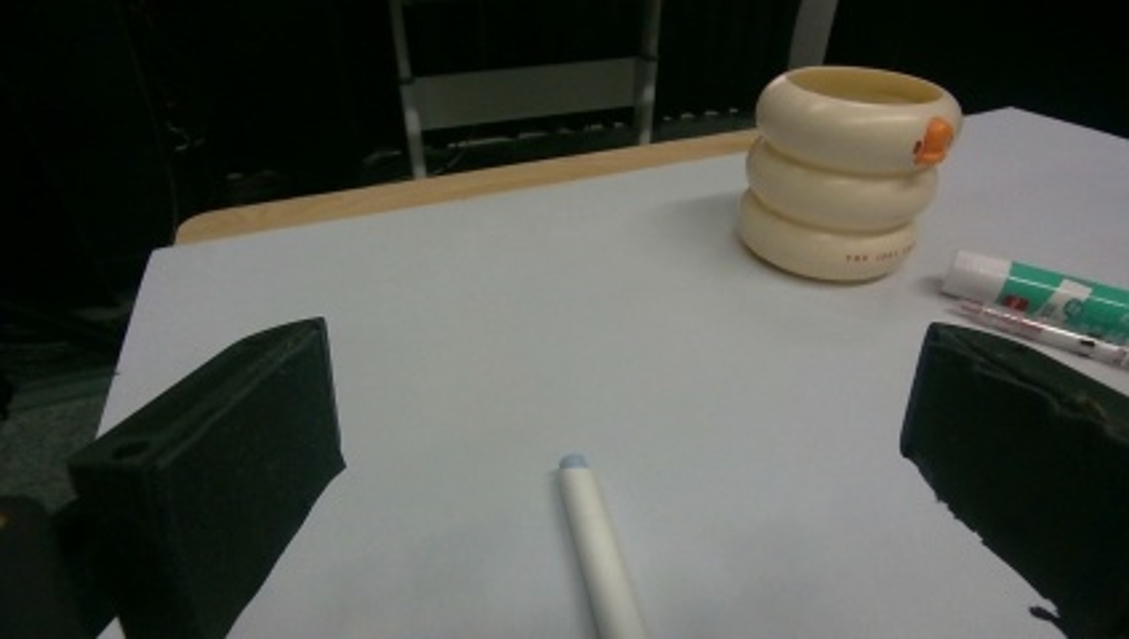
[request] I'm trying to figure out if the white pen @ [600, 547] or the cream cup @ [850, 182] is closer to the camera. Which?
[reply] Closer: the white pen
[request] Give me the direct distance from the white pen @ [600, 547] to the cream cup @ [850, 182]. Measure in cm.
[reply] roughly 22 cm
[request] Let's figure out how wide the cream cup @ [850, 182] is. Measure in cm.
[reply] 10 cm wide.
